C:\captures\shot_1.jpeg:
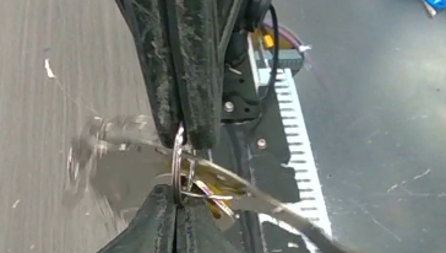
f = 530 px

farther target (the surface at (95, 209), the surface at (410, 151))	the surface at (410, 151)
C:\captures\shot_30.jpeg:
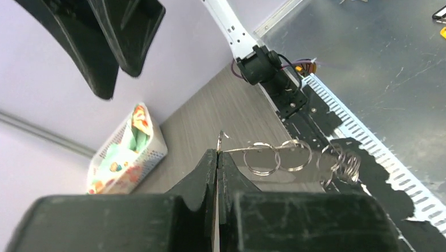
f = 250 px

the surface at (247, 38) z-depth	53.6 centimeters
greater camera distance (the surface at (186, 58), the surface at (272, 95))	the surface at (186, 58)
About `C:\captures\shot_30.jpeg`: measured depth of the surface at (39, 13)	18.8 centimeters
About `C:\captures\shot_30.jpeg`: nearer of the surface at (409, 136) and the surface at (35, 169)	the surface at (409, 136)
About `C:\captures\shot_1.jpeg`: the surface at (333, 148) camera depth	58.0 centimeters
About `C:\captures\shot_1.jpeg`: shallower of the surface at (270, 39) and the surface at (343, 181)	the surface at (343, 181)
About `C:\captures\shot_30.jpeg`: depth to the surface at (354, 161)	44.7 centimeters
